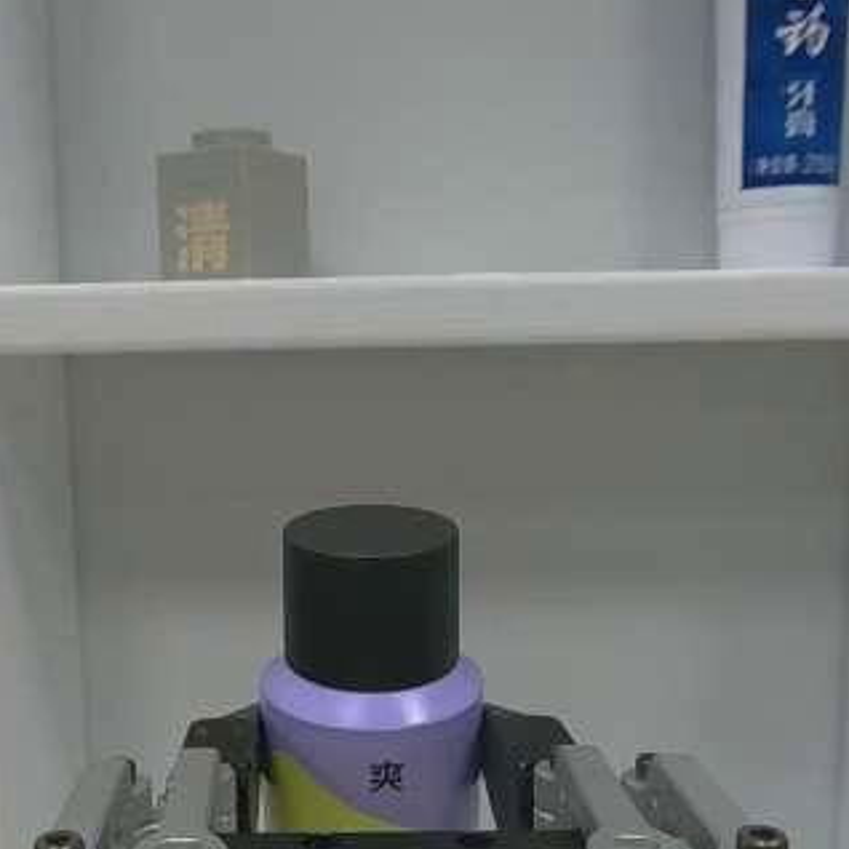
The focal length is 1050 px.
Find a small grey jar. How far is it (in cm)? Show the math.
Location: (233, 204)
Edges: (158, 204), (308, 204)
Size in pixels = 308 - 158 = 150 px
True size ~ 4.4 cm
Depth = focal length * true size / size in pixels = 1050 * 4.4 / 150 = 30.8 cm
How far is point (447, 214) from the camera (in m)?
0.344
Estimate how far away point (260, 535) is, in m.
0.363
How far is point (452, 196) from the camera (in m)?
0.343
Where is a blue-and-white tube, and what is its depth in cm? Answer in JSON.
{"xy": [791, 46], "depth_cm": 28.9}
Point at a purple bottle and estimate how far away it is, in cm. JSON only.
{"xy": [375, 740], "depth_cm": 18.3}
